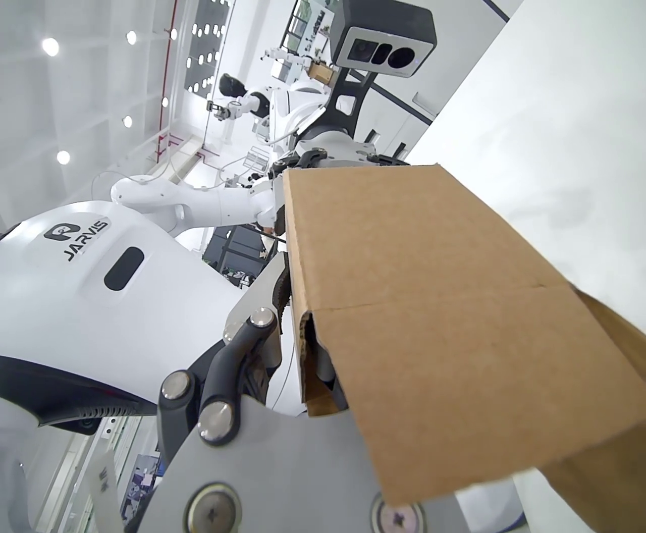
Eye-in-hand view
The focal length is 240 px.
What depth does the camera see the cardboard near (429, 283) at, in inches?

2.7 in.

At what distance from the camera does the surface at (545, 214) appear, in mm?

304 mm.

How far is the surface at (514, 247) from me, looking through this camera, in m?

0.081 m.

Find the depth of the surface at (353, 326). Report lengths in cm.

6.0 cm.

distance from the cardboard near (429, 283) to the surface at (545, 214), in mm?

371 mm.

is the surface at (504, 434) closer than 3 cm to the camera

No.

